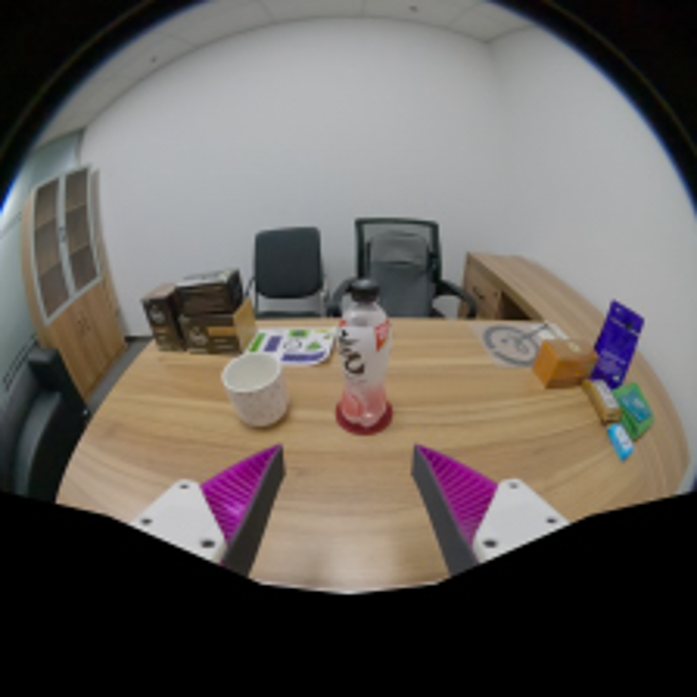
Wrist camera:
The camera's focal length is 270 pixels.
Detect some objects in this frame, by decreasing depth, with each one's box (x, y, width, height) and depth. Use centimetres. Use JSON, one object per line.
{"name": "black office chair", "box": [246, 227, 84, 90], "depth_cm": 140.5}
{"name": "black office chair", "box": [327, 218, 149, 99], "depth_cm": 116.2}
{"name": "wooden cabinet", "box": [464, 252, 74, 68], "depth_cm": 101.1}
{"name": "white printed paper", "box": [246, 327, 90, 37], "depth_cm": 57.5}
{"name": "white printed paper", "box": [467, 320, 102, 47], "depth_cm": 56.9}
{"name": "dark brown box", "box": [180, 299, 75, 56], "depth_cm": 52.6}
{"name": "dark brown box", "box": [140, 283, 47, 69], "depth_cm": 49.7}
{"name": "dark brown box", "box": [177, 271, 66, 46], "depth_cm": 47.4}
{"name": "white speckled cup", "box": [221, 355, 68, 71], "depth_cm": 42.9}
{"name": "orange box", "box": [532, 339, 65, 50], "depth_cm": 39.6}
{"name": "red round coaster", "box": [336, 401, 56, 35], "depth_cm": 39.6}
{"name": "pink plastic bottle", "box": [336, 280, 56, 156], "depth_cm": 29.9}

